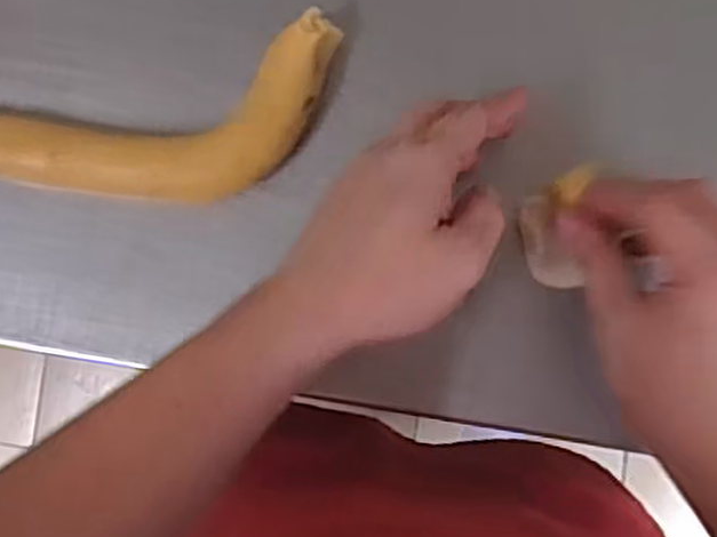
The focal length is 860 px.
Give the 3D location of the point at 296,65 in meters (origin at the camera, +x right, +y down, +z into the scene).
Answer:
(-0.034, -0.111, 0.470)

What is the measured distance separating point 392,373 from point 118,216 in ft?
0.61

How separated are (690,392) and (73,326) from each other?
1.100 ft

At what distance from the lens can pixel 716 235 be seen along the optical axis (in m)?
0.38

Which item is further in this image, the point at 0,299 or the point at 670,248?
the point at 0,299

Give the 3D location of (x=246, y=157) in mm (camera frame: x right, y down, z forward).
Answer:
(-63, -62, 477)

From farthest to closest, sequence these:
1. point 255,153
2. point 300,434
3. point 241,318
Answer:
point 300,434 → point 255,153 → point 241,318

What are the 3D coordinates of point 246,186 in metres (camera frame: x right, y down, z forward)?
(-0.064, -0.046, 0.483)

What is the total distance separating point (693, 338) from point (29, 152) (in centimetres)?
35.9

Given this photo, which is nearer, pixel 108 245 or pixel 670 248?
pixel 670 248

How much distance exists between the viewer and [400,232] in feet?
1.20

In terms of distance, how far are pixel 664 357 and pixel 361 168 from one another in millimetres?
154

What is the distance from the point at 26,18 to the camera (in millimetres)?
516

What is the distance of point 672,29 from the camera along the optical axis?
0.53 metres

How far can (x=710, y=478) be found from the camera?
0.38m

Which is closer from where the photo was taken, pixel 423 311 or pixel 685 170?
pixel 423 311

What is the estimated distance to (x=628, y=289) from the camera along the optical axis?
0.40m

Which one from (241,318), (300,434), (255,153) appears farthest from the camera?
(300,434)

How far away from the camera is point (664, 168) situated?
52.5cm

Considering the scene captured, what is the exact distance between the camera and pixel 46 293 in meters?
0.51

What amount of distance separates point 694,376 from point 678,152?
7.37 inches

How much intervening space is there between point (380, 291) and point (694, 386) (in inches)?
5.47

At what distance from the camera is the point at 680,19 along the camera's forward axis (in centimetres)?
52.6
